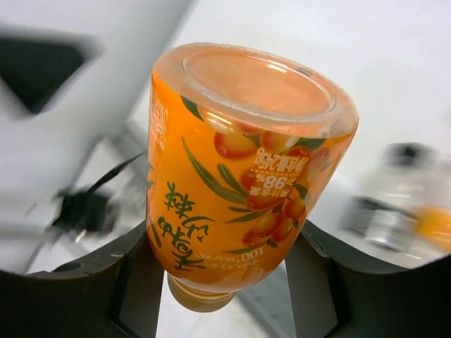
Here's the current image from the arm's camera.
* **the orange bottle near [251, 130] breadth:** 5.2 centimeters
